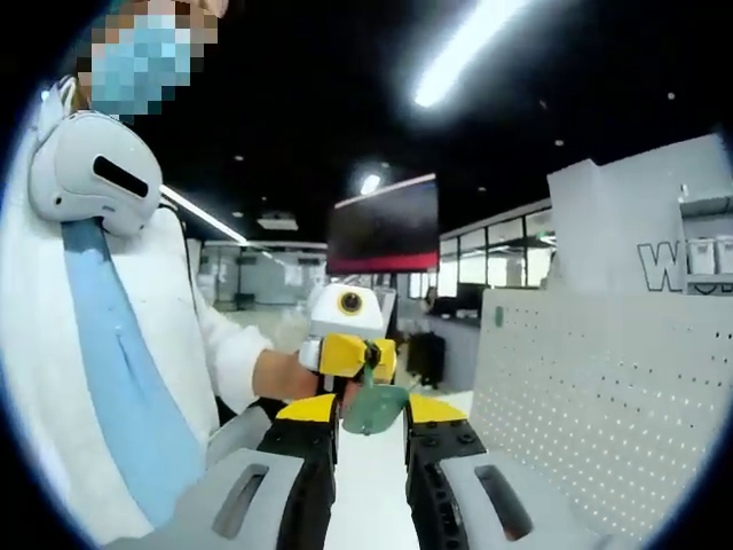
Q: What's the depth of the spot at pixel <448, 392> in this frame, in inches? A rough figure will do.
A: 95
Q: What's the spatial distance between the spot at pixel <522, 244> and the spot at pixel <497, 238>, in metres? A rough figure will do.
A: 0.68
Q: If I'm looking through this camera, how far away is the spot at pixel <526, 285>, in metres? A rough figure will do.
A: 3.42
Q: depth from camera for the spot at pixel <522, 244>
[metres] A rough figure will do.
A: 3.52
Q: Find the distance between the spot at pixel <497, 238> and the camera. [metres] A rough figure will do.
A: 4.15
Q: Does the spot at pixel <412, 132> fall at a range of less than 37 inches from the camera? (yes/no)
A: No.
